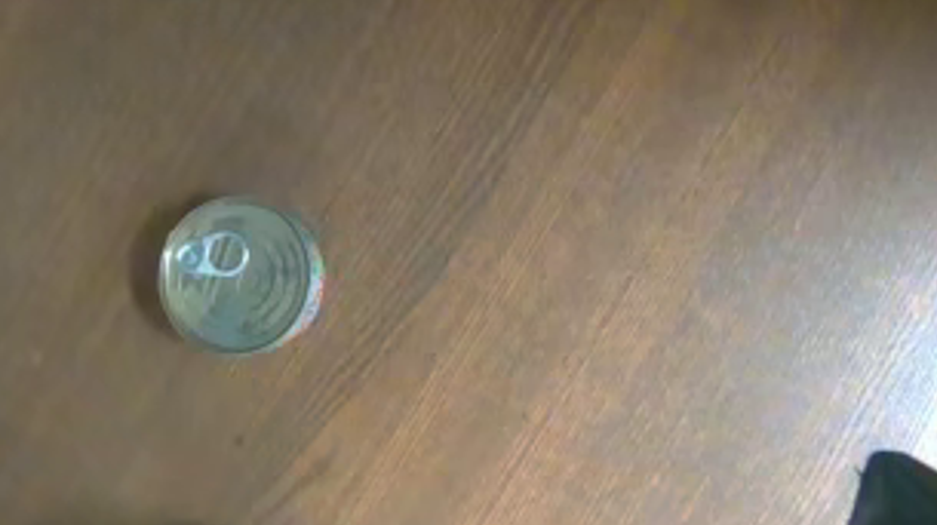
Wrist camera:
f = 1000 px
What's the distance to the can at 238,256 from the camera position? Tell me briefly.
Maybe 47.6 centimeters.
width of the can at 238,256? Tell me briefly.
I'd put it at 7.9 centimeters.
